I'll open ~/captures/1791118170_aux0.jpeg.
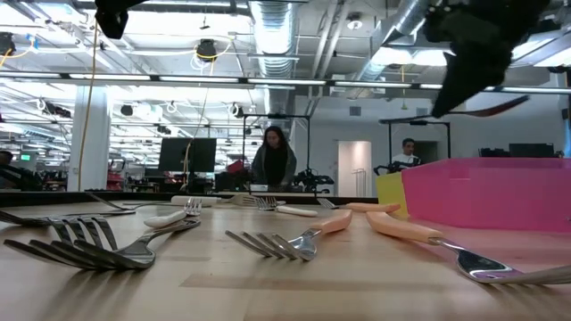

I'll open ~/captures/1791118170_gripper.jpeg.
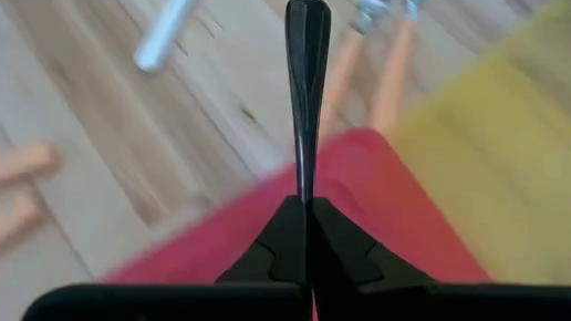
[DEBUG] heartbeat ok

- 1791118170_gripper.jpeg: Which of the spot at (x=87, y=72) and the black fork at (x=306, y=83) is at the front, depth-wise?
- the black fork at (x=306, y=83)
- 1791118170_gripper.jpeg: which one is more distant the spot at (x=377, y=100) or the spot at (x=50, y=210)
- the spot at (x=377, y=100)
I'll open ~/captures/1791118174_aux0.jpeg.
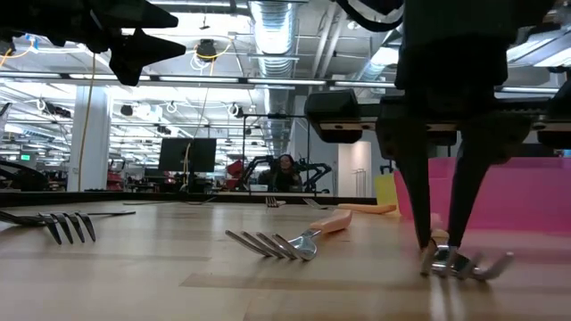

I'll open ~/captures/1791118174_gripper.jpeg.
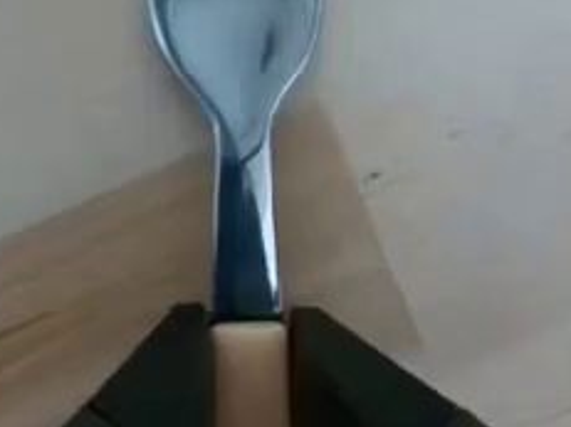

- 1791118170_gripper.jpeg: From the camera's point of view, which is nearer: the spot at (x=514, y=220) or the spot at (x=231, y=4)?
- the spot at (x=514, y=220)
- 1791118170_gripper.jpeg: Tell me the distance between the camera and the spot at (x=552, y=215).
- 25.7 cm
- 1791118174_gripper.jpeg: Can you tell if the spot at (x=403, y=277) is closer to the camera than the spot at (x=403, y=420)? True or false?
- false
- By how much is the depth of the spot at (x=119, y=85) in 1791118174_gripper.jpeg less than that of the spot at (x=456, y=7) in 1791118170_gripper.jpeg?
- 21.5 cm
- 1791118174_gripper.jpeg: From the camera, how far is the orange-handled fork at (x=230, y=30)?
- 9.7 cm
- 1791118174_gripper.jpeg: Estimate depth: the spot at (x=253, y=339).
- 9.8 cm
